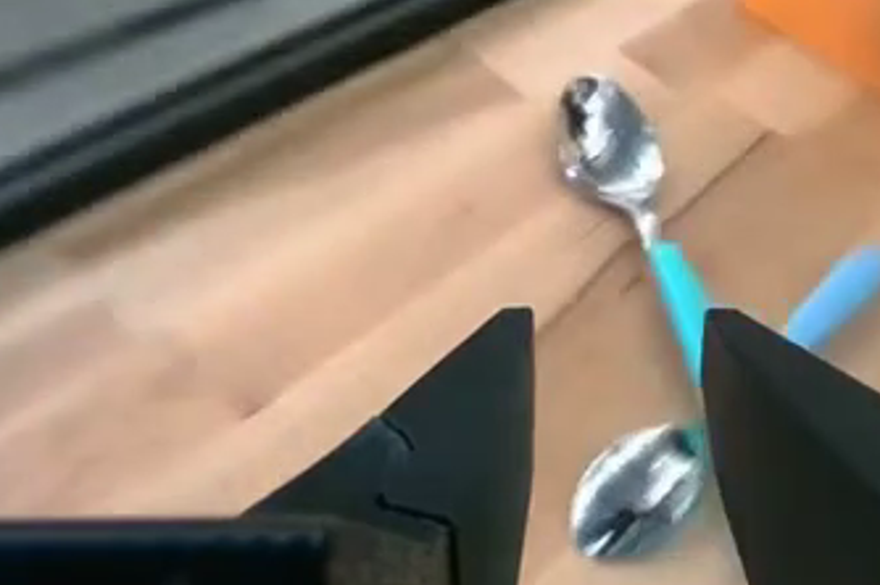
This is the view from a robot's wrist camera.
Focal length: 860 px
[request] In a right-to-left scan of the image, is the spoon at 644,478 met after or before the midpoint?
[A] after
[B] before
[reply] [B] before
[request] If you crop this photo a little at a time from the bottom edge, which of the spoon at 644,478 or the pale blue handle at 678,278 gets cut off first?
[A] the pale blue handle
[B] the spoon
[reply] [B] the spoon
[request] Suppose the image is rotated 180 degrees. Which of the spoon at 644,478 or the pale blue handle at 678,278 would end up nearer the bottom edge?
[A] the pale blue handle
[B] the spoon
[reply] [A] the pale blue handle
